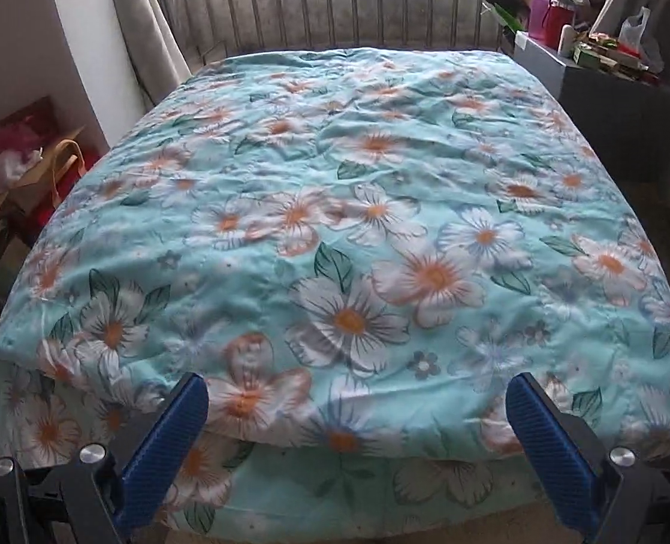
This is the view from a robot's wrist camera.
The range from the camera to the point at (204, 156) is 34.3 centimetres.
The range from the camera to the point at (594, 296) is 20.8 centimetres.
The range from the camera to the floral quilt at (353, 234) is 25.2 centimetres.
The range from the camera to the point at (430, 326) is 20.6 centimetres.
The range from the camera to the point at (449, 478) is 17.1 centimetres.
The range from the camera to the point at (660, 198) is 95.0 centimetres.
